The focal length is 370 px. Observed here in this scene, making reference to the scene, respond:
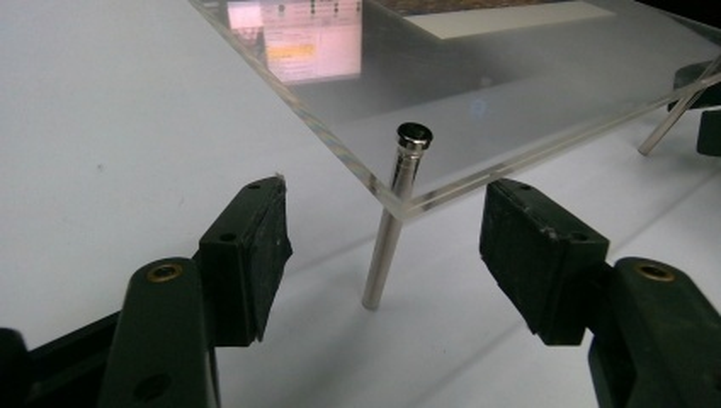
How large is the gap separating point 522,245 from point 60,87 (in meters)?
0.189

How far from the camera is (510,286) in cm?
8.3

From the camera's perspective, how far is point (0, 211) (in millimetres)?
119

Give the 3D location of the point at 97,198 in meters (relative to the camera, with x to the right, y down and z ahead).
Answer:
(-0.093, -0.002, 0.129)

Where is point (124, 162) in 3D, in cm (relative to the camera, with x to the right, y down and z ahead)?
(-9.0, -1.6, 14.1)

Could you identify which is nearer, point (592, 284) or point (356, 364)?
point (592, 284)

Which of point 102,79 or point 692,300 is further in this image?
point 102,79

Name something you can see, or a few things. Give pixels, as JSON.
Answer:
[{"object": "metal pin", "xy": [391, 218]}]

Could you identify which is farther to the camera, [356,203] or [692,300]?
[356,203]

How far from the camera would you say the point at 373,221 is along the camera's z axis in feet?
0.495

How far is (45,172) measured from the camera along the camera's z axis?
0.130m

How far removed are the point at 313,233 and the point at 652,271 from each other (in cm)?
10.4

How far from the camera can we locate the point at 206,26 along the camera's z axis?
20.5cm

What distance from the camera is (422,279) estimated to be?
140 millimetres

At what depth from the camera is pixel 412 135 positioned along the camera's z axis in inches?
3.01

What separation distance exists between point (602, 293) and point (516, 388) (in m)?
0.073

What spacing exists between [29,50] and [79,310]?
132mm

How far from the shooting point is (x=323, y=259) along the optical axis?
0.444 feet
